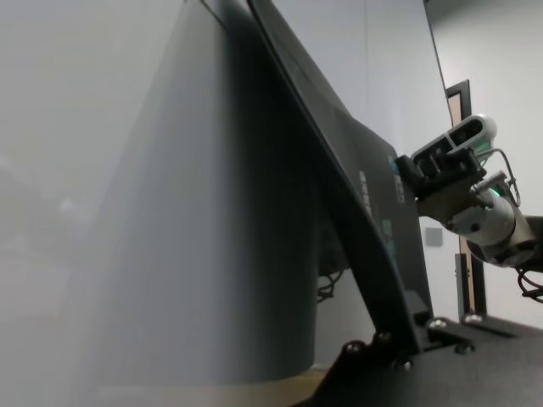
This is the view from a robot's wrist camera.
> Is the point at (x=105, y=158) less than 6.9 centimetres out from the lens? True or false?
False.
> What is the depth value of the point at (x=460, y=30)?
253.7 centimetres.
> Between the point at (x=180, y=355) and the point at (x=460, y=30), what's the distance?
271.7 centimetres.
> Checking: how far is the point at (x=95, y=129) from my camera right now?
14.0 centimetres.
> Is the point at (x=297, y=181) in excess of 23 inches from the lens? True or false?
False.
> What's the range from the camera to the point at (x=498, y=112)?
229.7 centimetres.
